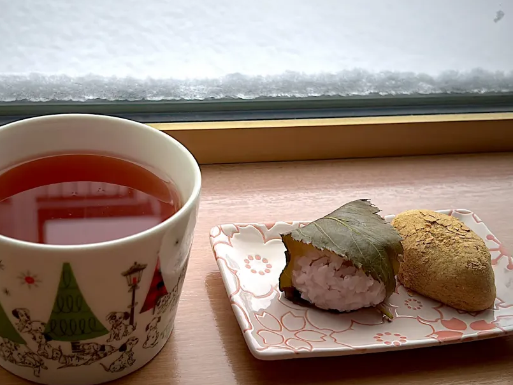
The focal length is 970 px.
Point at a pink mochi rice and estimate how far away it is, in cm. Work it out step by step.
Location: (334, 282)
Opposite edges: (292, 267), (383, 299)
Apparent size = √((383 − 292)² + (299 − 267)²) = 96 px
Actual size ≈ 3.9 cm
Depth = focal length × actual size / apparent size = 970 × 3.9 / 96 = 39.4 cm
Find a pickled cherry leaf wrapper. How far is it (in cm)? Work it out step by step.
Location: (348, 243)
Opposite edges: (285, 250), (401, 238)
Apparent size = √((401 − 285)² + (250 − 238)²) = 117 px
Actual size ≈ 4.7 cm
Depth = focal length × actual size / apparent size = 970 × 4.7 / 117 = 39.0 cm
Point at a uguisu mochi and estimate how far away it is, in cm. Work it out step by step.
Location: (445, 260)
Opposite edges: (398, 214), (491, 306)
Apparent size = √((491 − 398)² + (306 − 214)²) = 131 px
Actual size ≈ 5.4 cm
Depth = focal length × actual size / apparent size = 970 × 5.4 / 131 = 40.0 cm
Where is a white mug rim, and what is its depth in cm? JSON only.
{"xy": [77, 246], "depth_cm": 31.3}
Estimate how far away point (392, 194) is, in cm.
49.5
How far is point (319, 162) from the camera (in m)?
0.517
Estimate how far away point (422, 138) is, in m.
0.529
